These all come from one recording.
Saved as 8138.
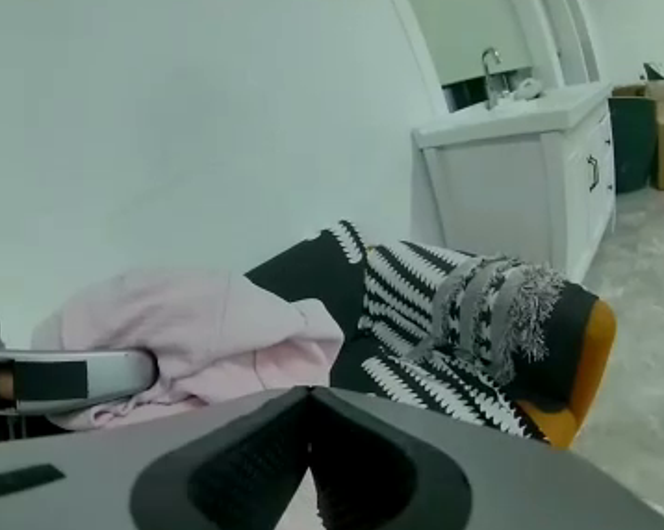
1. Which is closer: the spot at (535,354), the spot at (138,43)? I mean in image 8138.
the spot at (535,354)
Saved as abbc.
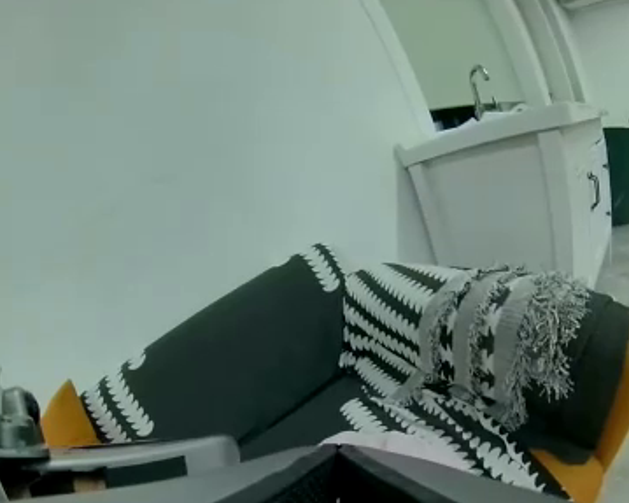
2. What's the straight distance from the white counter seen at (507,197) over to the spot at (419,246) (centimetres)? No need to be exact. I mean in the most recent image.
about 33 cm
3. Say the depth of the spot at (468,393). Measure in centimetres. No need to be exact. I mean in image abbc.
about 33 cm
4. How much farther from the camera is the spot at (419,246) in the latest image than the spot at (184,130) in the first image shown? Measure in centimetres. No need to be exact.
27 cm
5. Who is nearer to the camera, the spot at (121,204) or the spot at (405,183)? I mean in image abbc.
the spot at (121,204)
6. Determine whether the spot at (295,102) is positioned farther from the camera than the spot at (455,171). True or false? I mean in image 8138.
false
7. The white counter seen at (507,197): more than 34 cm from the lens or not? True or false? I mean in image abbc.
true
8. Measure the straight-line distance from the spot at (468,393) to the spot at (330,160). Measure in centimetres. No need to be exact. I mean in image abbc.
about 65 cm
